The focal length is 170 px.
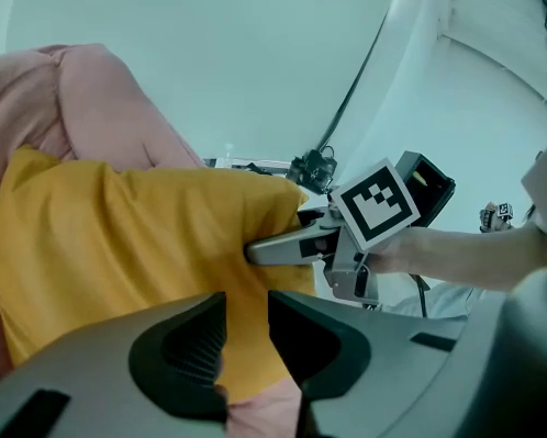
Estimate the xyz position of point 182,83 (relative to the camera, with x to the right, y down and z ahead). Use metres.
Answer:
(-0.281, -0.450, 0.400)

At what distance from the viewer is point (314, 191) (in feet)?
3.894

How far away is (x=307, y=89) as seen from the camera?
29.08 inches

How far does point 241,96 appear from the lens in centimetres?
56.8

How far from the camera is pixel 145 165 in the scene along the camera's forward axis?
0.783ft

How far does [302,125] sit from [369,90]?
593 millimetres

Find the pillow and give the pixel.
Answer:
(112, 255)

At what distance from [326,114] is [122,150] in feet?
3.760

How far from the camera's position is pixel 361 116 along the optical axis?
1014 millimetres

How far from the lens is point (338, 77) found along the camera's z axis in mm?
794

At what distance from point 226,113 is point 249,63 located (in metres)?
0.220

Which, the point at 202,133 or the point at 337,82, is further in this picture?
the point at 337,82

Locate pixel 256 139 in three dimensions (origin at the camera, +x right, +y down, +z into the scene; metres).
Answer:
(-0.079, -0.405, 0.796)

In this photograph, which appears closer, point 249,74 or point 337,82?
point 249,74

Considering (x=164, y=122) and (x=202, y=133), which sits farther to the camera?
(x=202, y=133)

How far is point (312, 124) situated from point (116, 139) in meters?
1.044

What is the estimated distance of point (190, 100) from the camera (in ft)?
1.506

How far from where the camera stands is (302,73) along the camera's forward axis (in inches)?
25.44
